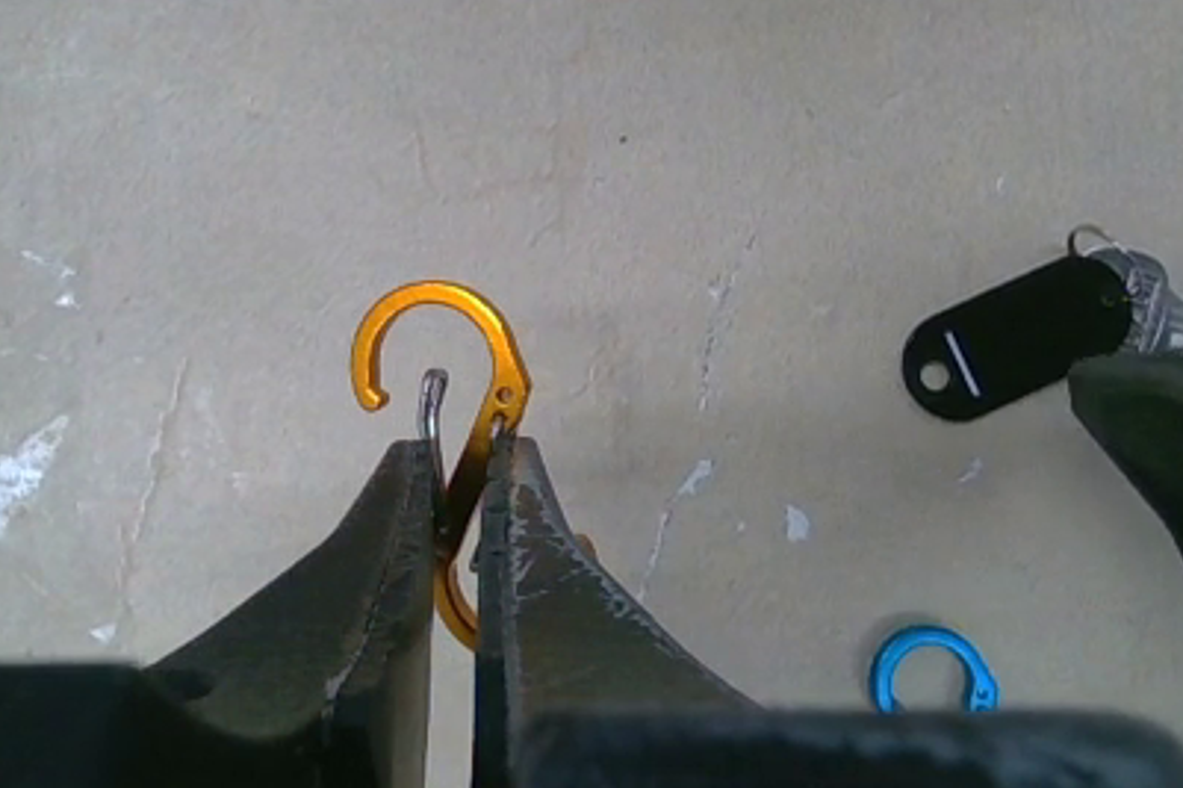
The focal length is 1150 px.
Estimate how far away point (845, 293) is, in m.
0.232
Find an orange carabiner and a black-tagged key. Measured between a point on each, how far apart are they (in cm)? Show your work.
Orange carabiner: at (505, 396), depth: about 14.7 cm
Black-tagged key: at (1004, 343), depth: about 23.1 cm
Offset across the image: about 9.9 cm
Depth offset = 23.1 - 14.7 = 8.4 cm
Straight-line distance = sqrt(offset across the image^2 + depth offset^2) = sqrt(9.9^2 + 8.4^2) = 13.0 cm
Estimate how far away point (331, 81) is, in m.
0.233
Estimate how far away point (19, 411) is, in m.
0.222
